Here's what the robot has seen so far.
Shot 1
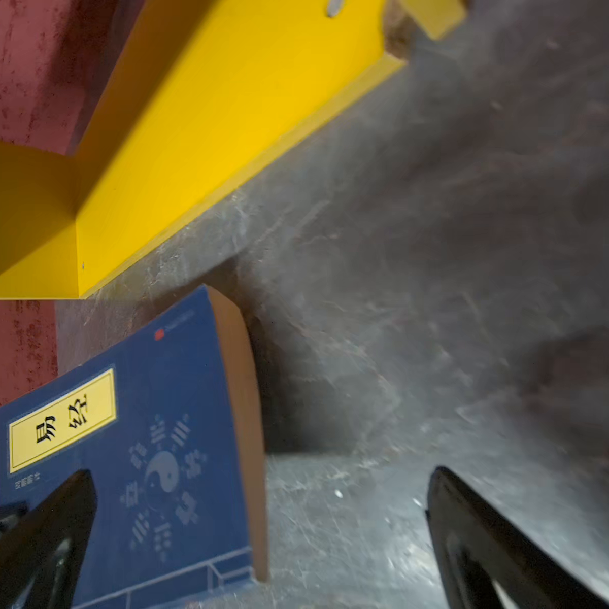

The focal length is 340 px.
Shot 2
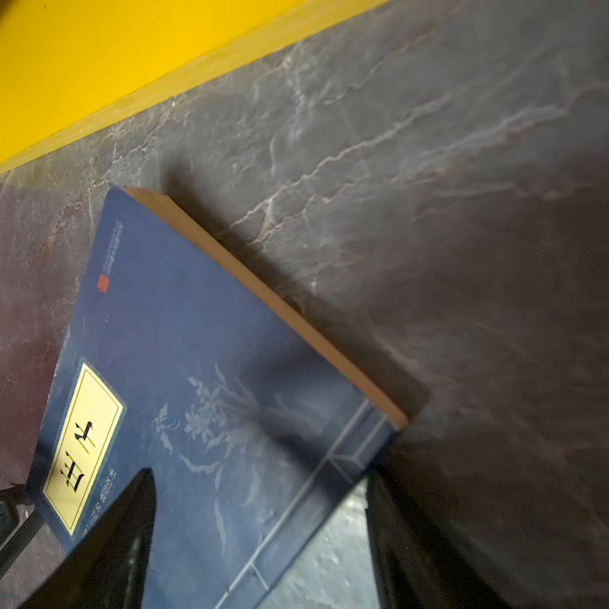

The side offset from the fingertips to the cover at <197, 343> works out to 1.9 centimetres left.
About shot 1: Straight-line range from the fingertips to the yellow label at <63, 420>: 17.0 centimetres.
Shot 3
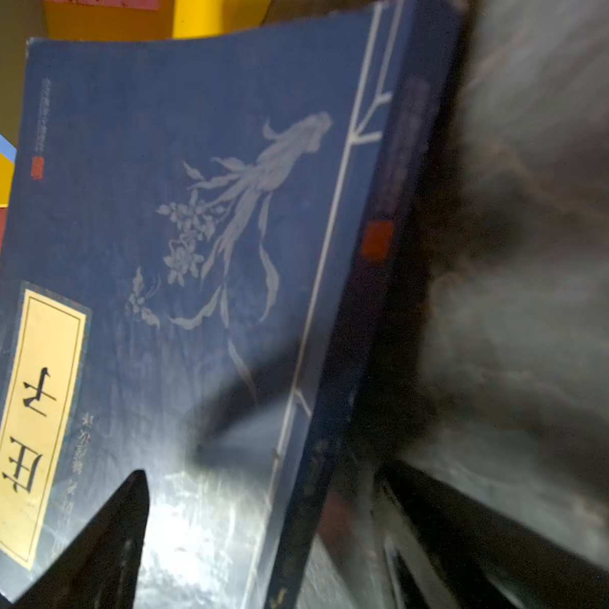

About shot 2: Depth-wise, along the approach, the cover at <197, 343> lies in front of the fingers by 4.0 centimetres.
